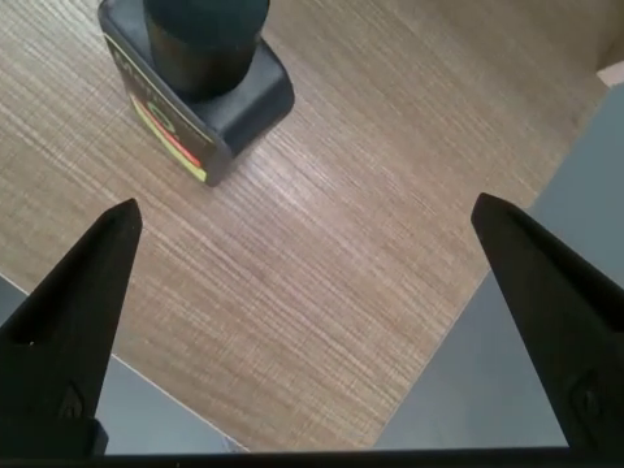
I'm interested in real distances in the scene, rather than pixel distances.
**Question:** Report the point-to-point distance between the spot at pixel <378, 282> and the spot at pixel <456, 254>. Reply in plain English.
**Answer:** 5.7cm or so.

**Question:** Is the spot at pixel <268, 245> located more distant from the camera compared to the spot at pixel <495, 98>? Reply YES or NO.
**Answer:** NO

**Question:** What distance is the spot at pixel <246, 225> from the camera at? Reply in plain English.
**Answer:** The depth is 23.6cm.

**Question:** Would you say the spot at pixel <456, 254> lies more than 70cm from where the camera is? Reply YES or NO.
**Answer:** NO

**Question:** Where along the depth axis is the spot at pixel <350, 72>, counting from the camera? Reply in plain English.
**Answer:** The depth is 24.9cm.

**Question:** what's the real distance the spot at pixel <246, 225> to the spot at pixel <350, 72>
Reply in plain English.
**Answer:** They're about 10.8cm apart.

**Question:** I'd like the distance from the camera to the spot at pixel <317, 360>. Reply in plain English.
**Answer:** Somewhere near 25.2cm.

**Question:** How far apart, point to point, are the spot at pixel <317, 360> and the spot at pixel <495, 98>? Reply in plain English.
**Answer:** Straight line: 20.2cm.

